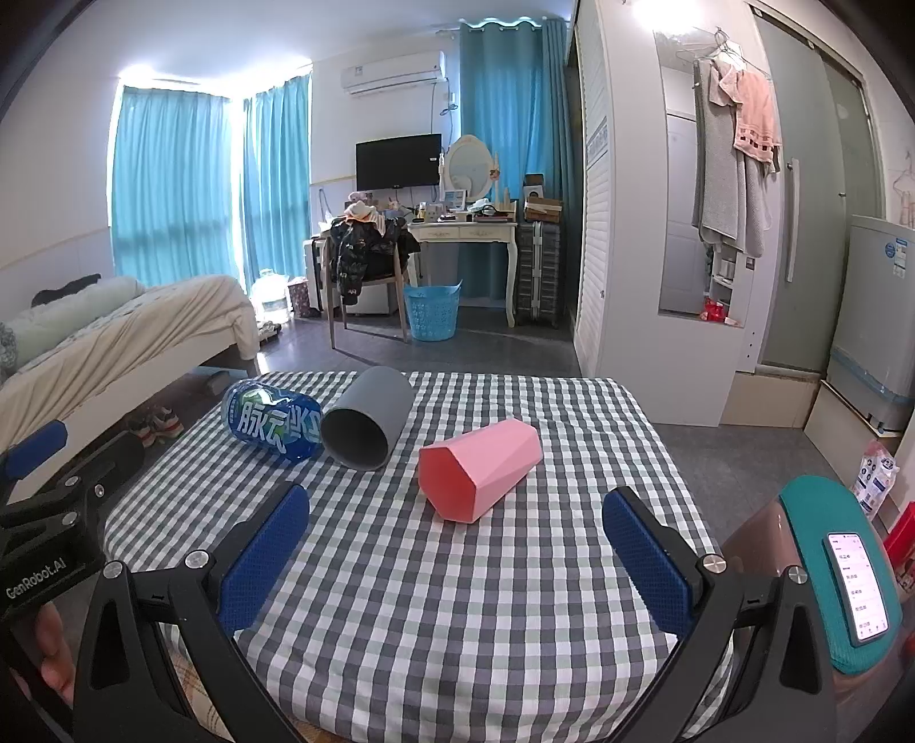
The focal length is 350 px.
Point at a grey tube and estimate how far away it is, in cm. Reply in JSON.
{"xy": [360, 432], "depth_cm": 36.2}
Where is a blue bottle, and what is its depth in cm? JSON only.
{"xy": [268, 416], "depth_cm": 30.3}
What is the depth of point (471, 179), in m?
2.292
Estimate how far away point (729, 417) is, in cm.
118.9
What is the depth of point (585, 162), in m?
1.623
